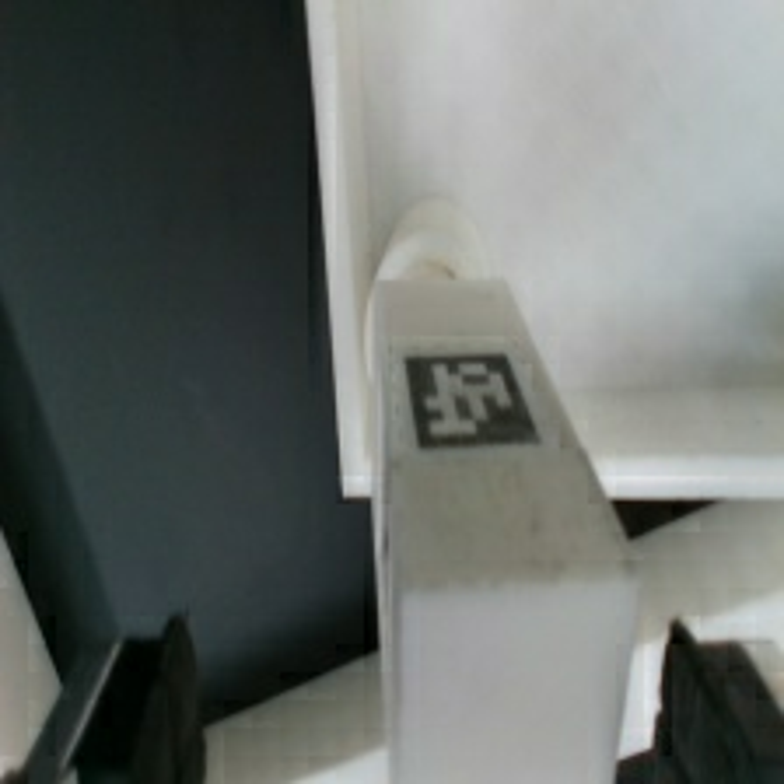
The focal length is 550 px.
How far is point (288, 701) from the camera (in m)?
0.212
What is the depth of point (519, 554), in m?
0.077
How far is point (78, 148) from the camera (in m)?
0.179
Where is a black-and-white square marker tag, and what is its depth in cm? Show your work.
Pixel: (456, 400)
Opposite edges: (412, 403), (520, 399)
Apparent span = √((520 − 412)² + (403 − 399)²) = 108 px
Physical span ≈ 2.0 cm
Distance = focal length × physical span / apparent span = 550 × 2.0 / 108 = 10.2 cm
